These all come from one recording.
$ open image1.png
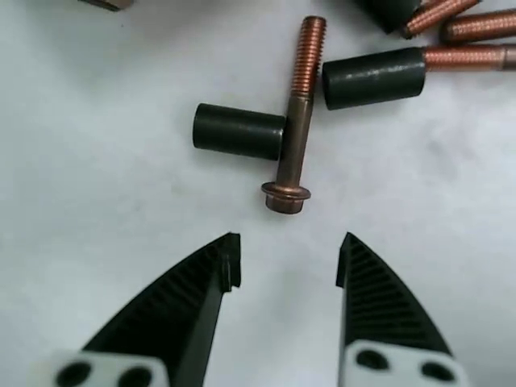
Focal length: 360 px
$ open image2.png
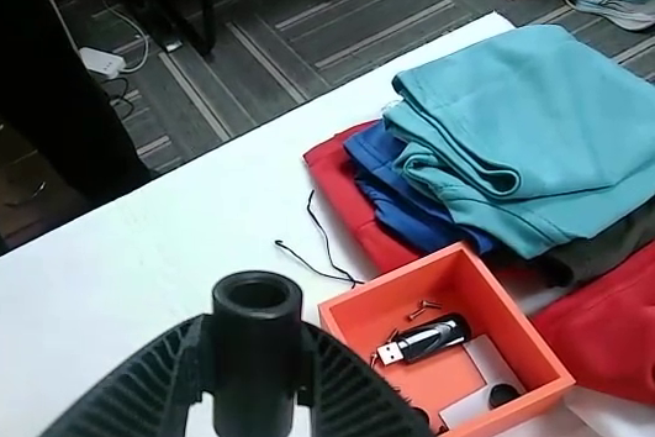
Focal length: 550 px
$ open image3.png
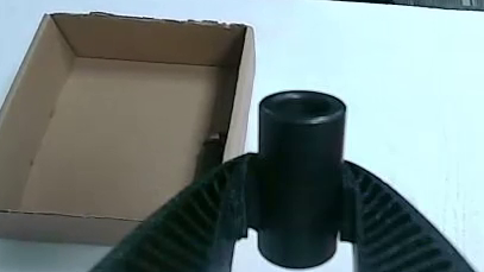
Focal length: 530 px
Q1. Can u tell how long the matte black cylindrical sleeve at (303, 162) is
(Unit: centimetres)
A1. 4.7 centimeters

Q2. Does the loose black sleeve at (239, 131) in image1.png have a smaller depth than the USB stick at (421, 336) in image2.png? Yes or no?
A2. yes

